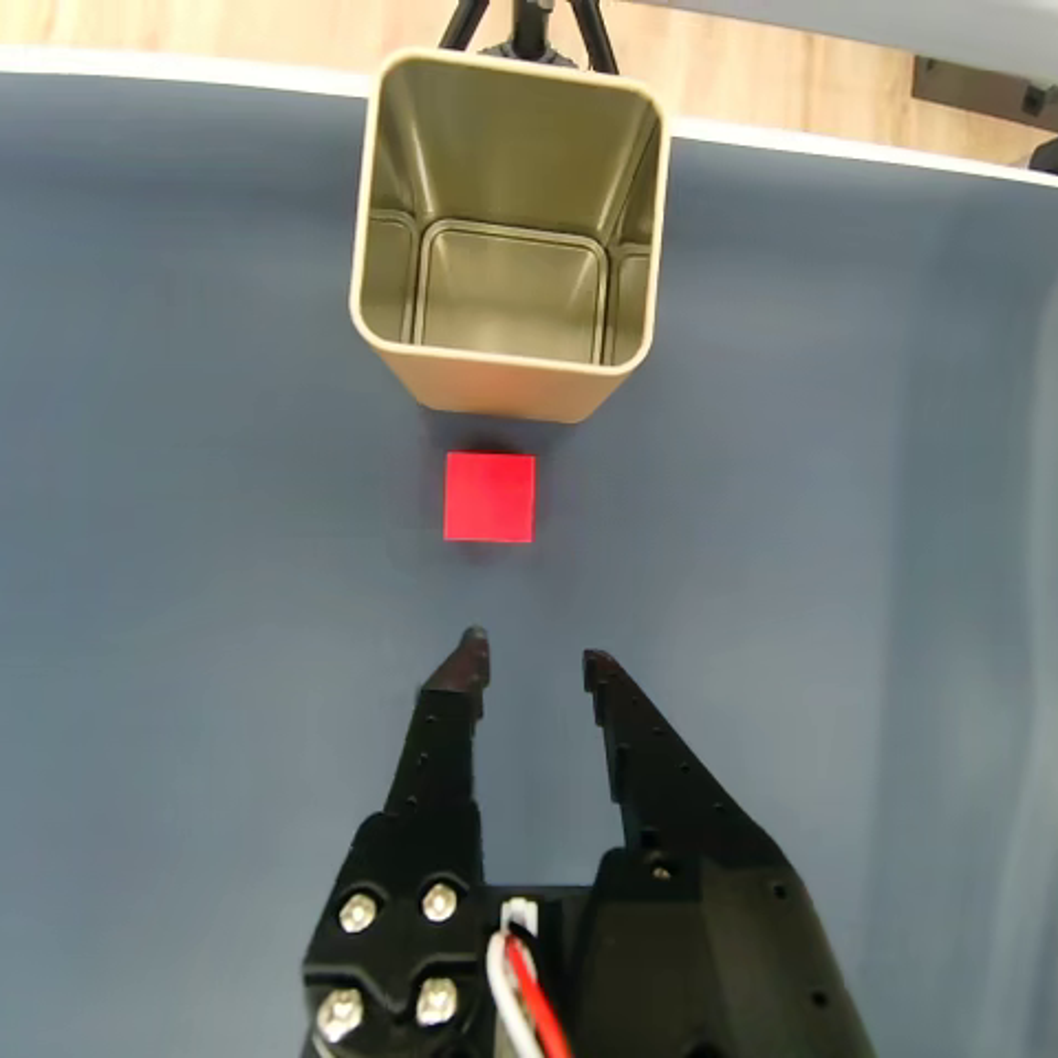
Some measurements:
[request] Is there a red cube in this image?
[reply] Yes
